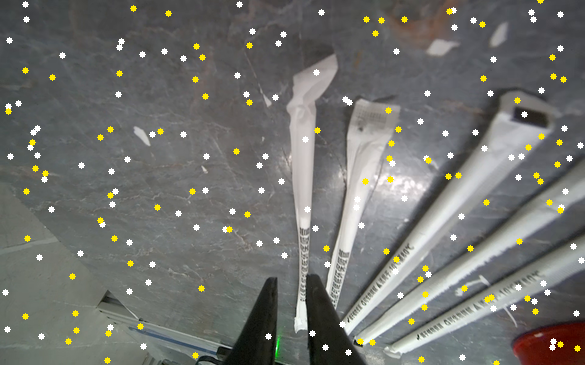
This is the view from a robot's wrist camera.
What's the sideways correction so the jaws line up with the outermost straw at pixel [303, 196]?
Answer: Right: 0.6 centimeters
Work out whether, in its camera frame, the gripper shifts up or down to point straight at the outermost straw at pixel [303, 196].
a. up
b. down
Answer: a.
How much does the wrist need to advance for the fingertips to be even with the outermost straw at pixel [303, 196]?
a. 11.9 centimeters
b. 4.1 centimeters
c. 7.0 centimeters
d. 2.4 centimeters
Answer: d.
